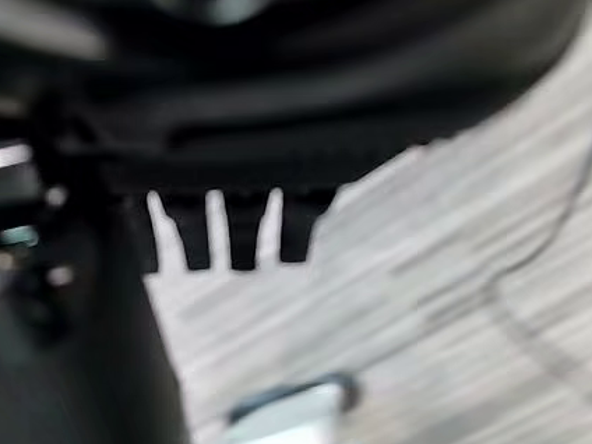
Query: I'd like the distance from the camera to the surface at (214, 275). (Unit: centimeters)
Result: 63.4
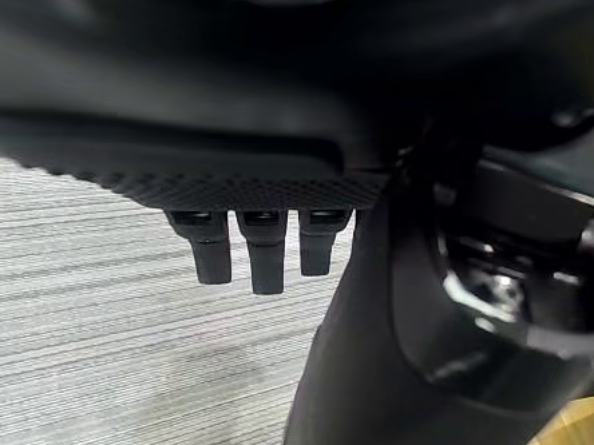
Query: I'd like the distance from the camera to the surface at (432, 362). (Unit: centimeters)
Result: 5.9
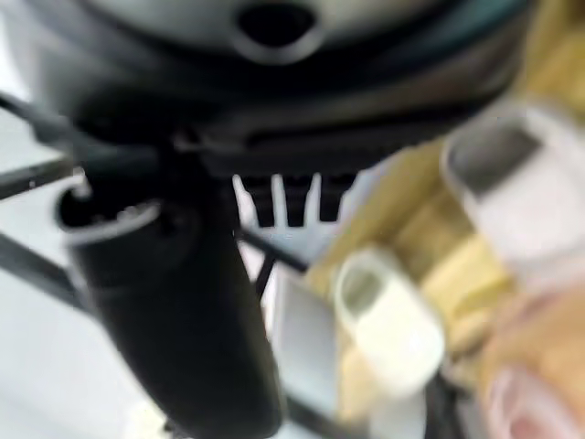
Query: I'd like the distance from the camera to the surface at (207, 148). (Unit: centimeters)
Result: 5.8
